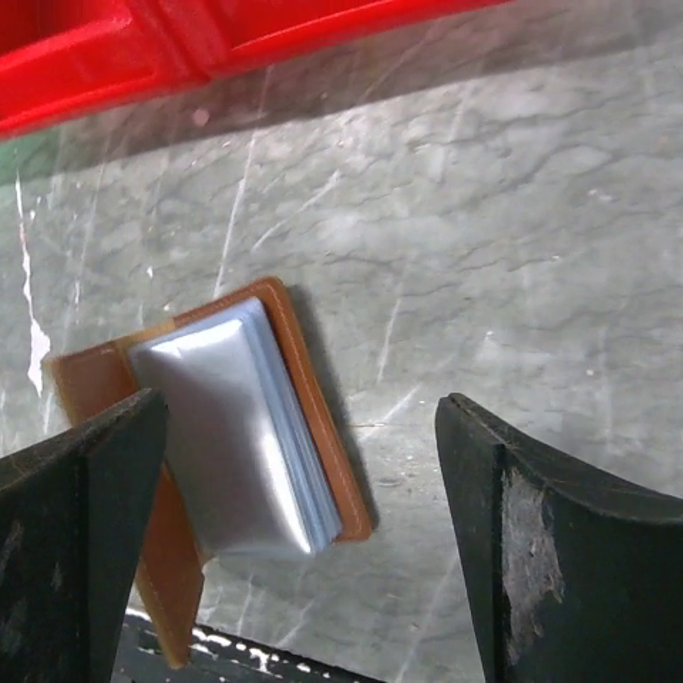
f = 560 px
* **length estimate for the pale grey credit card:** 94 millimetres
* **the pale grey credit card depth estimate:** 206 millimetres
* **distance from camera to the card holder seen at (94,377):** 201 millimetres
